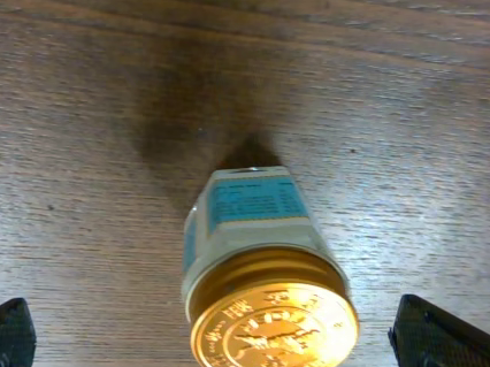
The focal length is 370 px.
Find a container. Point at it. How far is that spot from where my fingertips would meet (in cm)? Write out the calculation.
Where the fingertips would meet: pixel (213, 317), depth ≈ 9.5 cm
Container: pixel (270, 315), depth ≈ 8.1 cm
Forward = object depth − fingertip depth = 8.1 − 9.5 = -1.4 cm
Right of the fingertips ≈ 1.3 cm
Down from the fingertips ≈ -0.5 cm
Distance = √(forward² + right² + down²) = √((-1.4)² + 1.3² + (-0.5)²) = 2.0 cm
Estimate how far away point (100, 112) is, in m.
0.111
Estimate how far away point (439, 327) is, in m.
0.077
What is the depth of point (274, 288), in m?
0.078
